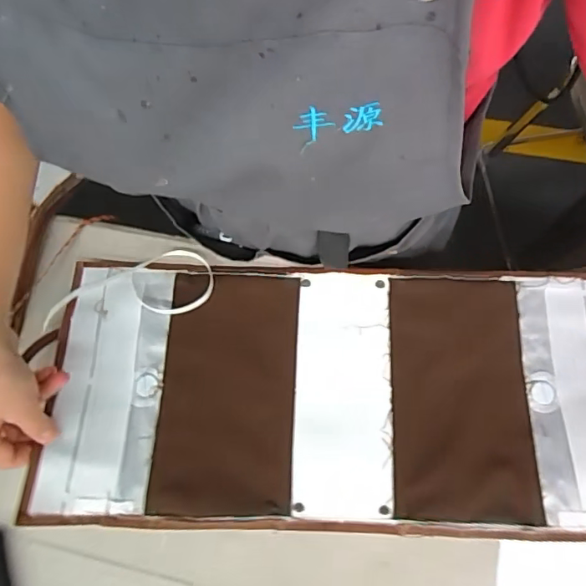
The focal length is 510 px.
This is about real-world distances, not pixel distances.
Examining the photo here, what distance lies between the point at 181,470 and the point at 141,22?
1.267 ft

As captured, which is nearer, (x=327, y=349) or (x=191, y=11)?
(x=191, y=11)

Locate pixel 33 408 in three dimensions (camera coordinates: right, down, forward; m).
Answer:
(-0.204, 0.089, 0.426)

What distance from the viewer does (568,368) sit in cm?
46.5

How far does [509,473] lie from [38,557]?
1.387 feet

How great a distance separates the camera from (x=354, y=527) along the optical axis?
0.452 m

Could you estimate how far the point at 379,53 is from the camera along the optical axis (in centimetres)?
17.7

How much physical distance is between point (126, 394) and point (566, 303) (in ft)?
1.398

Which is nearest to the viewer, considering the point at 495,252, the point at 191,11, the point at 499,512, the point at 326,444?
the point at 191,11

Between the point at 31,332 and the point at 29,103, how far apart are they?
308mm

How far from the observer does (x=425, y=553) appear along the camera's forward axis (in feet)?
1.556

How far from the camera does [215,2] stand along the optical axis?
0.159m

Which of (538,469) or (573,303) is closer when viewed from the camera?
(538,469)

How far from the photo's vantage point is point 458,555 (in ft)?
1.545

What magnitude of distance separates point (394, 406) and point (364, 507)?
0.088 meters

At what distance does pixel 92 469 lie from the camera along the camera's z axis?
0.454m

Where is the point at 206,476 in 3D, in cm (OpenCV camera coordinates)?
(-7.3, 15.6, 46.3)

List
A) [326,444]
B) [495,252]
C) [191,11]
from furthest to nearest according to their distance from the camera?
[495,252] > [326,444] > [191,11]

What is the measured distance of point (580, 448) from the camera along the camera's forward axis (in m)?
0.430

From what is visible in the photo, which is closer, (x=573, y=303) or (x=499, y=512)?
(x=499, y=512)

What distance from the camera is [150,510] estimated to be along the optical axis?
1.508ft

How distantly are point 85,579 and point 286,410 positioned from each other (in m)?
0.230

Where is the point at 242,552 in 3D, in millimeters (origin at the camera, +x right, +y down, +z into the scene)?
(-44, 233, 490)
